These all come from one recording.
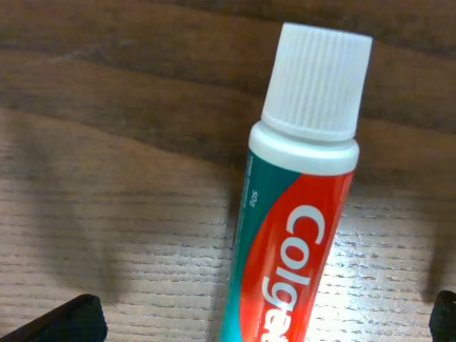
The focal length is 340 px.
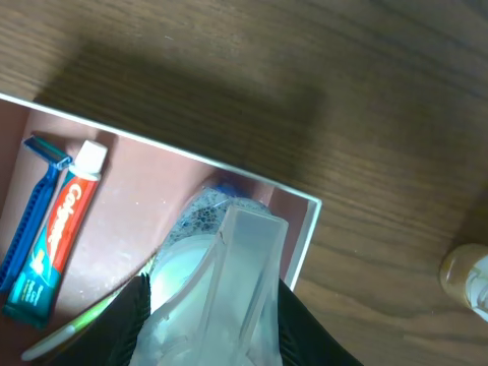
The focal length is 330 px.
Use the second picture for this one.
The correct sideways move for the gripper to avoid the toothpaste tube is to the right.
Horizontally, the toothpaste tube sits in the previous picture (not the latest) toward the right.
